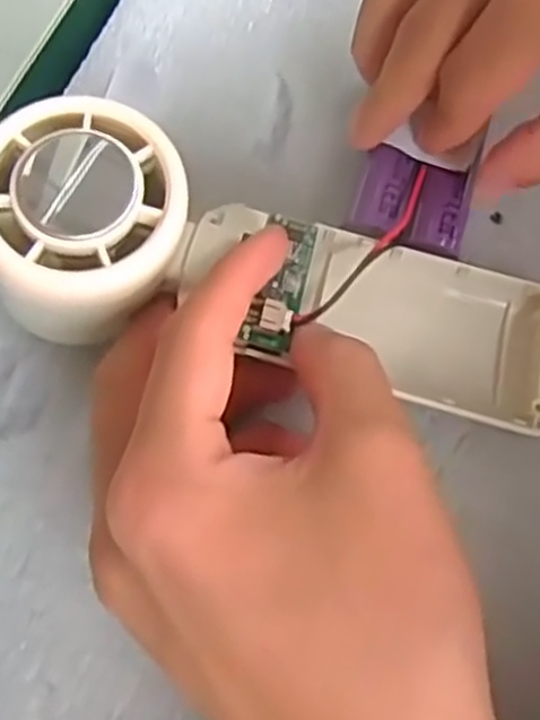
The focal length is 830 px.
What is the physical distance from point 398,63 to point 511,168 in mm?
43

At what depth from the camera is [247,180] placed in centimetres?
26.2

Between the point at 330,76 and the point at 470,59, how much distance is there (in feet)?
0.281

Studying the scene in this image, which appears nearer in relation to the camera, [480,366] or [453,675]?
[453,675]

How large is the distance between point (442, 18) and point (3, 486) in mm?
176

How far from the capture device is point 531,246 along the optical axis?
0.848 feet

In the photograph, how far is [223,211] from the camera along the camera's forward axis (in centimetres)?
23.5

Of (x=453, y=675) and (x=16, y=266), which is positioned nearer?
(x=453, y=675)

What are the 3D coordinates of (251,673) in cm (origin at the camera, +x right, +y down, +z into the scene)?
(-0.4, 5.7, 17.7)

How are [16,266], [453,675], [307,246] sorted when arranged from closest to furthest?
[453,675], [16,266], [307,246]

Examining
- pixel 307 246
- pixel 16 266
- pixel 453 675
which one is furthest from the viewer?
pixel 307 246

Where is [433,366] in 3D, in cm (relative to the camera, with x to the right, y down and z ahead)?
(4.7, 0.0, 24.7)

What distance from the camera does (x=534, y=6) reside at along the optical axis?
172 millimetres

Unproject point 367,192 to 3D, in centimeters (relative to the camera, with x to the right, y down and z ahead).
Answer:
(3.0, -5.1, 24.8)

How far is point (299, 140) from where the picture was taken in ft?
0.886

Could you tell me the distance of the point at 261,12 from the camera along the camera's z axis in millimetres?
280

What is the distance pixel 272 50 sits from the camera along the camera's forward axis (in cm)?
27.6

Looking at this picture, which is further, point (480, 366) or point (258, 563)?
point (480, 366)

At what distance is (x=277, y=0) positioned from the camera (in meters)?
0.281

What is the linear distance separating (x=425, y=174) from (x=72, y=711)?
0.172 metres

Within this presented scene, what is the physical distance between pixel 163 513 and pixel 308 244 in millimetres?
93

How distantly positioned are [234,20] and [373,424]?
0.165 meters

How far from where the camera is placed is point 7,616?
0.237 m
